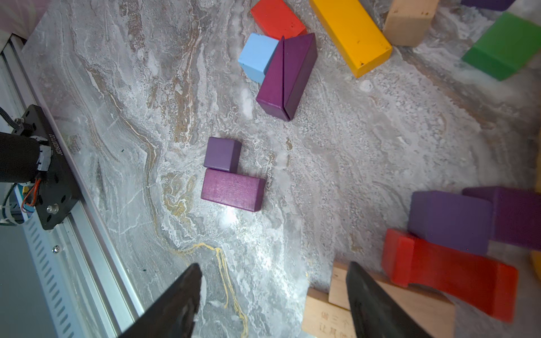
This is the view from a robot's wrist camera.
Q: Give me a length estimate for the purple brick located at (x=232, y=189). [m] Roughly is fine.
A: about 0.06 m
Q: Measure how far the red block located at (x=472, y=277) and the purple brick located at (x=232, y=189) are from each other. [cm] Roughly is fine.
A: about 17 cm
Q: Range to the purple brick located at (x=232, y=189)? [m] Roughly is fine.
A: about 0.18 m
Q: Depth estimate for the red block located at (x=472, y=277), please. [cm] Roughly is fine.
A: about 11 cm
